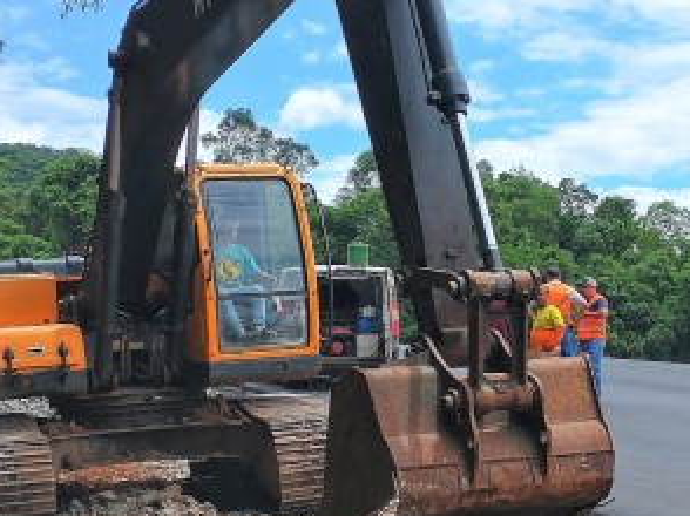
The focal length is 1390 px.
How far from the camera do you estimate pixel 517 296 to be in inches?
201

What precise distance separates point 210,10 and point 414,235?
297 centimetres

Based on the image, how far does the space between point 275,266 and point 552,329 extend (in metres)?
6.13

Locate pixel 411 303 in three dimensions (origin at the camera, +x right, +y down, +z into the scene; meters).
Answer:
(0.27, 0.18, 5.53)

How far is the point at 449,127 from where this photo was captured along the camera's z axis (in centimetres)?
560

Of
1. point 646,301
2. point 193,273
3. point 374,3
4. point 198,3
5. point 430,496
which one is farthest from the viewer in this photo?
point 646,301

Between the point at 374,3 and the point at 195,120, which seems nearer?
the point at 374,3

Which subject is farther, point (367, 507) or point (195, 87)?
point (195, 87)

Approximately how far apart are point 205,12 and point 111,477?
4.95 metres

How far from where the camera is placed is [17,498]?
9.00 metres

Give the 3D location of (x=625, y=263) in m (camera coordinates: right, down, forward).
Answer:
(11.44, 0.23, 56.31)

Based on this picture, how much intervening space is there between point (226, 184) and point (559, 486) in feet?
16.9

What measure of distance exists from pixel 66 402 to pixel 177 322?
3.40 ft

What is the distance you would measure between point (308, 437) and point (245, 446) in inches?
21.0

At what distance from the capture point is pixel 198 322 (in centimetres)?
966

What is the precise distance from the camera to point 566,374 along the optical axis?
213 inches

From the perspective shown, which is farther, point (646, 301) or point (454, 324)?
point (646, 301)

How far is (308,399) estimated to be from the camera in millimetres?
10624

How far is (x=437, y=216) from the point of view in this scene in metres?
5.55

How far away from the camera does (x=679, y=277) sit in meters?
45.3

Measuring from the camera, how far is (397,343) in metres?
19.8

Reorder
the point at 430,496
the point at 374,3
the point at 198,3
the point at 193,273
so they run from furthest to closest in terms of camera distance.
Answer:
the point at 193,273, the point at 198,3, the point at 374,3, the point at 430,496

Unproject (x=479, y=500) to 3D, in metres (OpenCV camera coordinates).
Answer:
(0.49, 0.88, 5.02)
